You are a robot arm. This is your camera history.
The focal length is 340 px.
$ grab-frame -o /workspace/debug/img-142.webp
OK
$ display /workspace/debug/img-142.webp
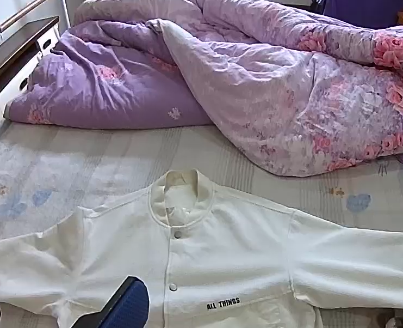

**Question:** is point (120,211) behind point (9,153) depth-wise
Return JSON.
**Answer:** {"estimate": false}

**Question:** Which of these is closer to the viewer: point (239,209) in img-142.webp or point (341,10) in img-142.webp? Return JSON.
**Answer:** {"estimate": "point (239,209) in img-142.webp"}

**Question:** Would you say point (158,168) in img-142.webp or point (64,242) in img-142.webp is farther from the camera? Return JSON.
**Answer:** {"estimate": "point (158,168) in img-142.webp"}

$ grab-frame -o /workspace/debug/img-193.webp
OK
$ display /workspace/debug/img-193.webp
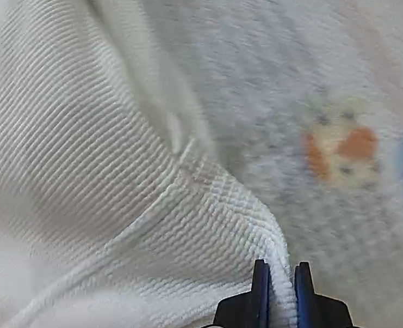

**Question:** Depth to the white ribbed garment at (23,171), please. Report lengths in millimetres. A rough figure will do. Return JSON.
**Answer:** {"estimate_mm": 125}

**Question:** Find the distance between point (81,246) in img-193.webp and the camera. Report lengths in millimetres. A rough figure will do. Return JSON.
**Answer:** {"estimate_mm": 127}

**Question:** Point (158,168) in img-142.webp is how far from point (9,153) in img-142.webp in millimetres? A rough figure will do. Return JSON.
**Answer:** {"estimate_mm": 568}

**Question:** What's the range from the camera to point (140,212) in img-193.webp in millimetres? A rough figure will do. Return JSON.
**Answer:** {"estimate_mm": 122}

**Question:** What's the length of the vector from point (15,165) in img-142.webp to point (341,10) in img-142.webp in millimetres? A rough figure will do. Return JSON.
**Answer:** {"estimate_mm": 1949}

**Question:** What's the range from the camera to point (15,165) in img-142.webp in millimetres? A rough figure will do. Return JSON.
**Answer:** {"estimate_mm": 965}

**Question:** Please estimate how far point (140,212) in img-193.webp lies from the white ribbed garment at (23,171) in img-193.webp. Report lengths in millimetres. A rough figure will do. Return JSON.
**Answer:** {"estimate_mm": 54}

